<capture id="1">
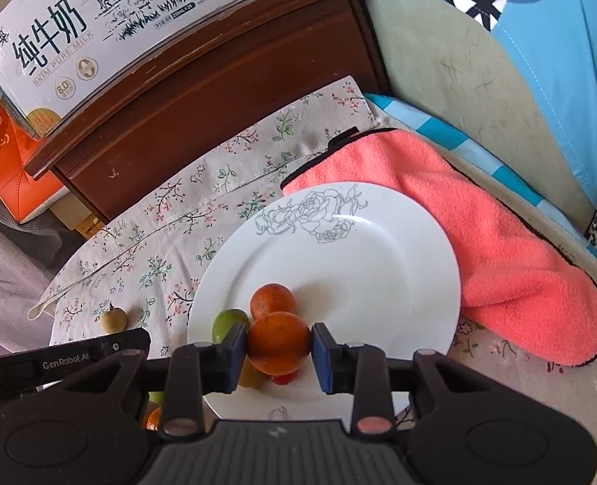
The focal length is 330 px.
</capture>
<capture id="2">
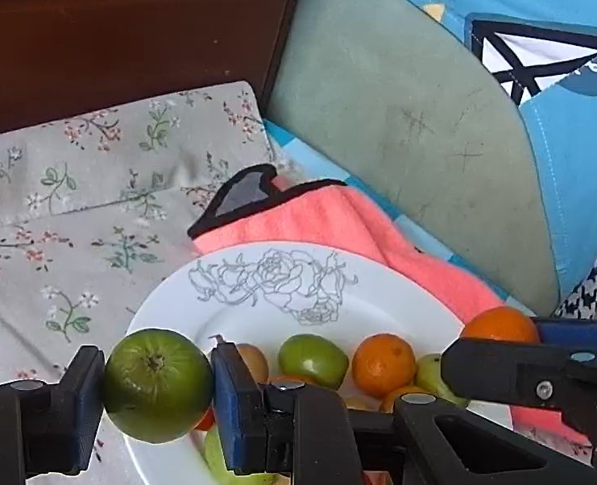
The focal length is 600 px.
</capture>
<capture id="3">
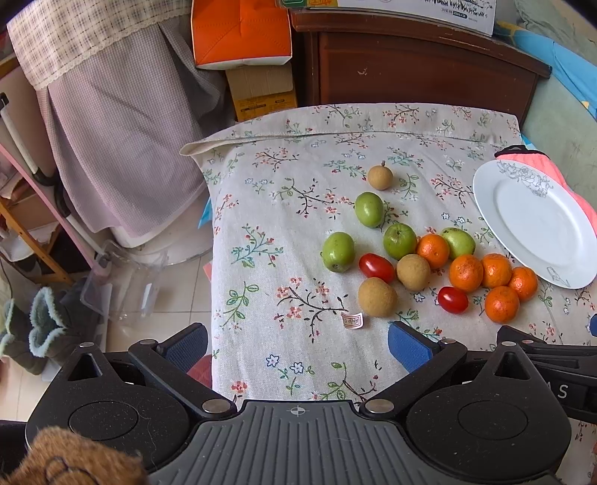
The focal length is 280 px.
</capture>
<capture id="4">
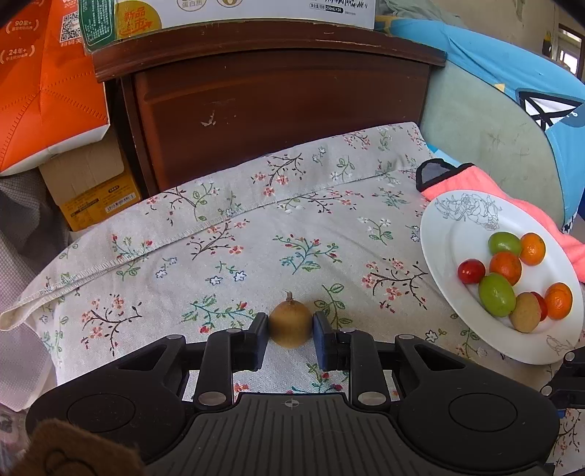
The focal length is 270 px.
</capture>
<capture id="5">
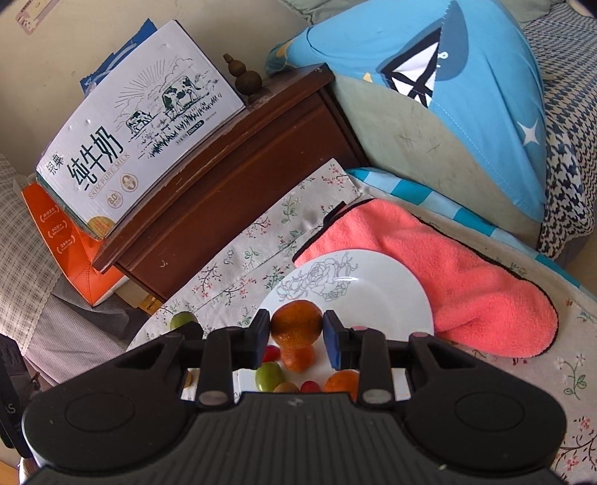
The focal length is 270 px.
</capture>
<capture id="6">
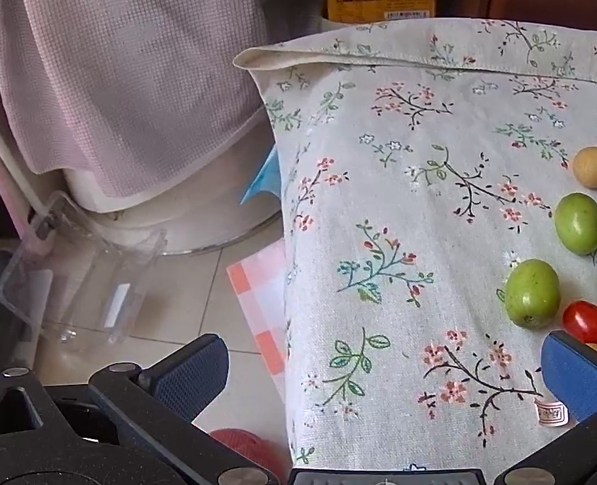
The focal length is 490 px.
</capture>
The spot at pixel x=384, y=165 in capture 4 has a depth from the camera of 12.6 inches.
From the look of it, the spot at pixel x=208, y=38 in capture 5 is 21.3 inches from the camera.
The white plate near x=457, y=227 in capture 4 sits 8.9 inches from the camera.
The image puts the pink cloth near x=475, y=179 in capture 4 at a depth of 10.6 inches.
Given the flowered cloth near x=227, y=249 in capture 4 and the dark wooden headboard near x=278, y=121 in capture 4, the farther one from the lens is the dark wooden headboard.
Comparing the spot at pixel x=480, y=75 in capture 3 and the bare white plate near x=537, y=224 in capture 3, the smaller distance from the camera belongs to the bare white plate near x=537, y=224 in capture 3.
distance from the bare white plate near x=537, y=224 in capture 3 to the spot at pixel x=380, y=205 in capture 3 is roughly 8.3 inches
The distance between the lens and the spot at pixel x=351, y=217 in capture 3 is 10.4 inches.
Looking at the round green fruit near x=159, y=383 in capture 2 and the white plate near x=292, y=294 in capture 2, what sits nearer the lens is the round green fruit.
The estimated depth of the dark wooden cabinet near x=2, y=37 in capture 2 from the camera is 12.3 inches.
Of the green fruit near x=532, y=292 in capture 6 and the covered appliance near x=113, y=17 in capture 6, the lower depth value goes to the green fruit.
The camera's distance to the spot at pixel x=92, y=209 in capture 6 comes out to 25.4 inches.
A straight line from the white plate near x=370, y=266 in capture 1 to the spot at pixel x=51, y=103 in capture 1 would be 17.2 inches long.
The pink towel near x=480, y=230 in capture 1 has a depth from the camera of 7.7 inches.
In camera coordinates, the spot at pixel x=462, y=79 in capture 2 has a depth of 16.7 inches.
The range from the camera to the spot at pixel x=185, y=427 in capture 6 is 3.1 inches.
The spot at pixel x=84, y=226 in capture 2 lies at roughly 13.7 inches from the camera.
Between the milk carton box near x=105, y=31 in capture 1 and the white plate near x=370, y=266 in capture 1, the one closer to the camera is the white plate.
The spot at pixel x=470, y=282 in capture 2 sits 14.8 inches from the camera.
